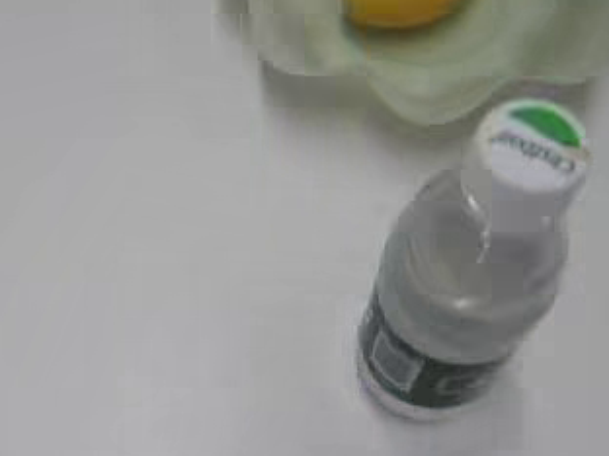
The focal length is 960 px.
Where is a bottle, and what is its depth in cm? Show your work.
Position in the image: (473, 258)
Endpoints: (408, 206), (544, 313)
Span in the image = sqrt((544 - 408)^2 + (313 - 206)^2) = 173 px
Actual span ≈ 5.8 cm
Distance from the camera = focal length * actual span / span in the image = 960 * 5.8 / 173 = 32.2 cm
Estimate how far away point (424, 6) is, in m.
0.453
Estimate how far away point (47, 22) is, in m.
0.486
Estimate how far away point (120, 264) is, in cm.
43.6
